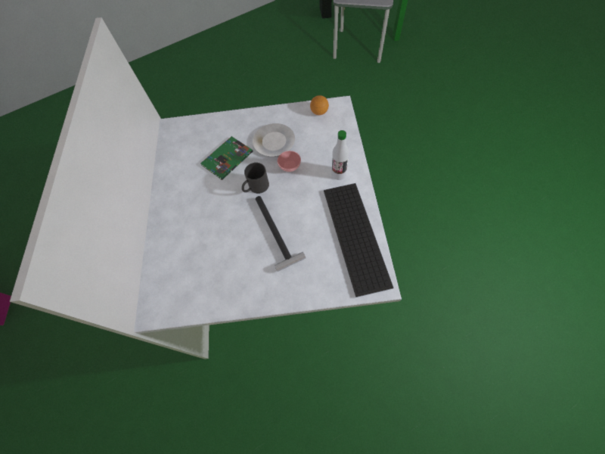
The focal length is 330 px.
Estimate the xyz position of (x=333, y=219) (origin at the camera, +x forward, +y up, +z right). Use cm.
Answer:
(120.9, 2.7, 11.3)

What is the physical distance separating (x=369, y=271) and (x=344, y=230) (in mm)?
174

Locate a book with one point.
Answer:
[226, 157]

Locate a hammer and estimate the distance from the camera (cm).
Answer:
(278, 239), 117.1 cm

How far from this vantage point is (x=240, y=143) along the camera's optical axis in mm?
1404

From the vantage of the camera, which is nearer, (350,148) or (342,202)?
(342,202)

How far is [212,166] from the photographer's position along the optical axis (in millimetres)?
1356

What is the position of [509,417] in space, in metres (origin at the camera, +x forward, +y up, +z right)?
(1.577, -0.919, 0.999)

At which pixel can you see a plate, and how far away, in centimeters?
(274,139), 141.3 centimeters

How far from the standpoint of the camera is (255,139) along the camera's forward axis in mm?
1407

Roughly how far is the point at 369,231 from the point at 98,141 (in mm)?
931

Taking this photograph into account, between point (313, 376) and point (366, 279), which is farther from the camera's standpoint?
point (313, 376)

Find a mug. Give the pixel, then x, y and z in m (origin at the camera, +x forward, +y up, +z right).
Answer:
(255,173), at (1.308, 0.214, -0.186)

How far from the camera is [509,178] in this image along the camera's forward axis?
2.19 meters

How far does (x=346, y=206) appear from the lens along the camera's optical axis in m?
1.23

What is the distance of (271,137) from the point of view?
4.660ft

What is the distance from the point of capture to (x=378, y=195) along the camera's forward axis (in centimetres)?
218.3

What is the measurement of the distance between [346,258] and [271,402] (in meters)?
0.99

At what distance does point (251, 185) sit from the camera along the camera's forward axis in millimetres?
1254

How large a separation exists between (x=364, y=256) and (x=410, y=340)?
0.89 m
